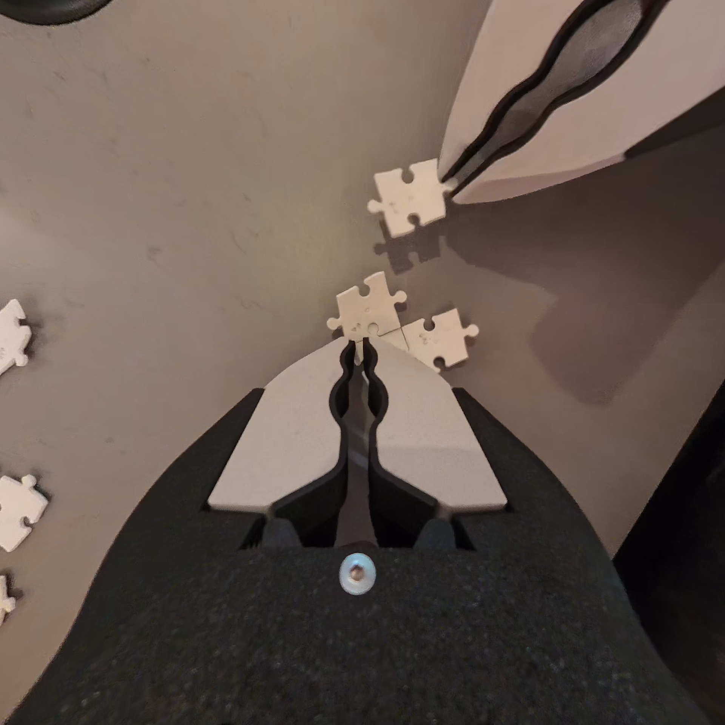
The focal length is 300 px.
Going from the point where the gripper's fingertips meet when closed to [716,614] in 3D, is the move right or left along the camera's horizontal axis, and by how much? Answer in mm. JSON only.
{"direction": "right", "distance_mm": 149}

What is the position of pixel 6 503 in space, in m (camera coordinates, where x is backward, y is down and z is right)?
(-0.145, 0.067, -0.169)

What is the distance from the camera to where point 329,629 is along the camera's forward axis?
43mm

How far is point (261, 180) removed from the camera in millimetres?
153

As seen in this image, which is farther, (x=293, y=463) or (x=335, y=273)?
(x=335, y=273)

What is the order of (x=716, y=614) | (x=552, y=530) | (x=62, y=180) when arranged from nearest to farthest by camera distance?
1. (x=552, y=530)
2. (x=716, y=614)
3. (x=62, y=180)

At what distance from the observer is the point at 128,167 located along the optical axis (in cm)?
15.1

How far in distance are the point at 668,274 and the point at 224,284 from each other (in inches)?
8.86

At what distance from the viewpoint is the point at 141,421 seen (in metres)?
0.149

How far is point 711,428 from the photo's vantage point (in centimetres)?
15.6

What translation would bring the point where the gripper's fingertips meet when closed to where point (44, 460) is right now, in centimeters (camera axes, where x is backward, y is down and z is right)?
(-0.5, 5.8, -15.3)

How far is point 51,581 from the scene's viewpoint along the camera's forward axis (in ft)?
0.481

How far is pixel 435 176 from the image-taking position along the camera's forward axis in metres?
0.131

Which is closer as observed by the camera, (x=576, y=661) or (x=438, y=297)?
(x=576, y=661)

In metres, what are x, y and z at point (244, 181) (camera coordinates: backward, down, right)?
(-0.153, -0.091, -0.059)

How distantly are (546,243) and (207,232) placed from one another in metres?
0.171

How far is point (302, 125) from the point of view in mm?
154

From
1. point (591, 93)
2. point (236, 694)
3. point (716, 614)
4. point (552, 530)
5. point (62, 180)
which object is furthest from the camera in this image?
point (62, 180)

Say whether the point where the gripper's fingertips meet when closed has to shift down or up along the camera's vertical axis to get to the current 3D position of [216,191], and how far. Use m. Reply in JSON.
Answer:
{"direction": "up", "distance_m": 0.076}

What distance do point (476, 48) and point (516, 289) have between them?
0.311 ft

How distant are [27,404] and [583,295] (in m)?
0.281

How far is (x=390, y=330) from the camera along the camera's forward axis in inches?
5.84

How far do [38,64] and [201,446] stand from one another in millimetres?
221

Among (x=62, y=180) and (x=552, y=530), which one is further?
(x=62, y=180)

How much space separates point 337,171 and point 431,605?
0.173 meters

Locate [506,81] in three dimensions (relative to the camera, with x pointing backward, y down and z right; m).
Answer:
(-0.097, -0.090, 0.046)

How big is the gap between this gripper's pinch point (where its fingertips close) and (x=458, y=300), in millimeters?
55
